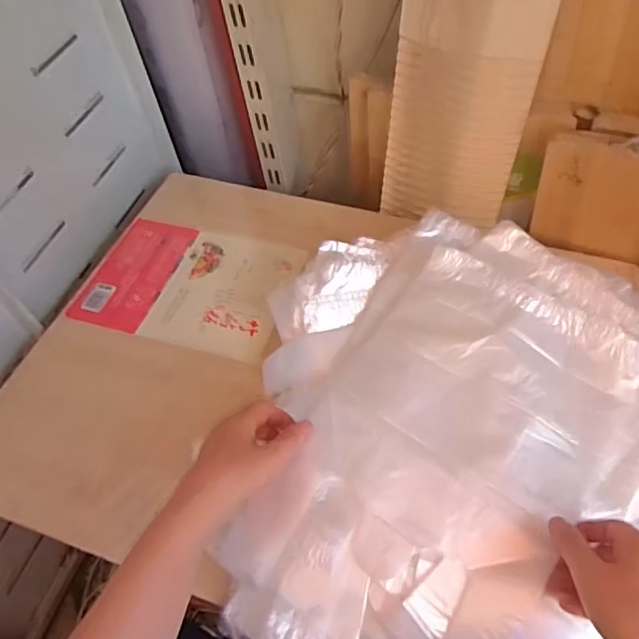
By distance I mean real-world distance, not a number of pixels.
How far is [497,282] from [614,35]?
0.999ft

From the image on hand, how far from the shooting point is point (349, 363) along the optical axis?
52.9 cm

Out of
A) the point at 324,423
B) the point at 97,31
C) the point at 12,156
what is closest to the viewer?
the point at 324,423

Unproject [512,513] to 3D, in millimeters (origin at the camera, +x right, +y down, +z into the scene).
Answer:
(153, 154, 432)

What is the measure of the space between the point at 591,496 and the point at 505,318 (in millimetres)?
172

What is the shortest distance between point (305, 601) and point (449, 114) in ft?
1.73

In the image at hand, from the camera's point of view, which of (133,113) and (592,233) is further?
(133,113)

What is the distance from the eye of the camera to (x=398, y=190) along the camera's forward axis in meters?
0.73

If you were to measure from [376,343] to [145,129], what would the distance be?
1.734ft

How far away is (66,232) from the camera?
74.0 cm

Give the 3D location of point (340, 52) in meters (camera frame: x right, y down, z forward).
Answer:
(0.029, -0.347, 0.726)

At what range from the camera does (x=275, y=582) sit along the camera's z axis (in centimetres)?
45.2

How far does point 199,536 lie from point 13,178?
1.552ft

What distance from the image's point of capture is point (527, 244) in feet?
1.88

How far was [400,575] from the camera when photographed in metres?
0.43

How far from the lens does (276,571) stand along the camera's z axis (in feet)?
1.49

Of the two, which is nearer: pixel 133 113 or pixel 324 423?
pixel 324 423

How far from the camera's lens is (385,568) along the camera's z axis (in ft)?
1.43

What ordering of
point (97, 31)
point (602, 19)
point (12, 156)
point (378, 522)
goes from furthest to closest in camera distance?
point (97, 31) → point (12, 156) → point (602, 19) → point (378, 522)

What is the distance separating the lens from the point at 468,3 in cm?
55.8

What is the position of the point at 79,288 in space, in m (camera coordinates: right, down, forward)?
(-0.311, -0.040, 0.745)

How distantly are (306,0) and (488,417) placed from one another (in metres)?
0.61
